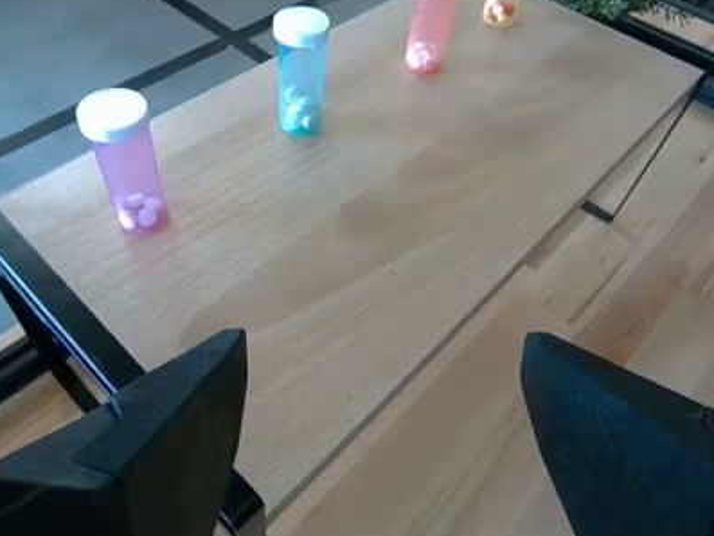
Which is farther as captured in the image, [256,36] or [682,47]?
[256,36]

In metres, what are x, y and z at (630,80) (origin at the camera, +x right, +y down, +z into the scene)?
(0.174, -0.120, 0.371)

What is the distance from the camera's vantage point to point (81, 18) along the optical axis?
2183mm

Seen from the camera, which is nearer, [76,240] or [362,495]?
[76,240]

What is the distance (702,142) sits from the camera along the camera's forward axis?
1.901 ft

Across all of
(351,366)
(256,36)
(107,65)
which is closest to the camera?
(351,366)

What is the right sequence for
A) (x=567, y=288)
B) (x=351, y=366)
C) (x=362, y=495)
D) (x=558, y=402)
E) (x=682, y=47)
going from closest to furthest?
(x=558, y=402) → (x=351, y=366) → (x=362, y=495) → (x=567, y=288) → (x=682, y=47)

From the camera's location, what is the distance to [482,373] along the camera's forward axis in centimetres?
39.9

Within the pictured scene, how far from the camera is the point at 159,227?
0.867ft

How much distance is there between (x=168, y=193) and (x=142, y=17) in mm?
2285

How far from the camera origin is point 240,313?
241 millimetres

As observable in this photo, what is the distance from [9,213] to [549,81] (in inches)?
12.20

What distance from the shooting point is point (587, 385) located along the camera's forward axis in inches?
3.36

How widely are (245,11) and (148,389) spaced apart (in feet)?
8.275

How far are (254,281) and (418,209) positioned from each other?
0.089 m

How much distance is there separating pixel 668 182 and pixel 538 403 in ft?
1.699

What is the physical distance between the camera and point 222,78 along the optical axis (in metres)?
2.025

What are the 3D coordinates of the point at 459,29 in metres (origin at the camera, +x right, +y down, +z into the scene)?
(0.069, -0.161, 0.392)

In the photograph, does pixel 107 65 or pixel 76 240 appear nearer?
pixel 76 240

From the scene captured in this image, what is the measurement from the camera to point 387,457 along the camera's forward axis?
358 millimetres

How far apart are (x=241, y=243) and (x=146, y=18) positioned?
7.602 feet

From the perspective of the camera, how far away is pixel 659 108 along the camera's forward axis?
354 mm

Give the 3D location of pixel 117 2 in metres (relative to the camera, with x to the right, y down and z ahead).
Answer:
(-0.961, -1.065, 2.284)
